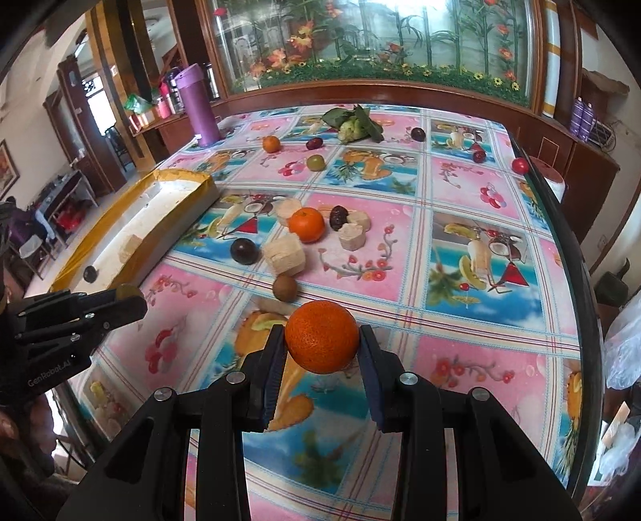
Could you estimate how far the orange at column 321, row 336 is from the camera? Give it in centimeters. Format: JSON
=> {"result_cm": 9.8}
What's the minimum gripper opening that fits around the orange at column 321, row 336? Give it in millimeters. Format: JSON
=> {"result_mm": 32}
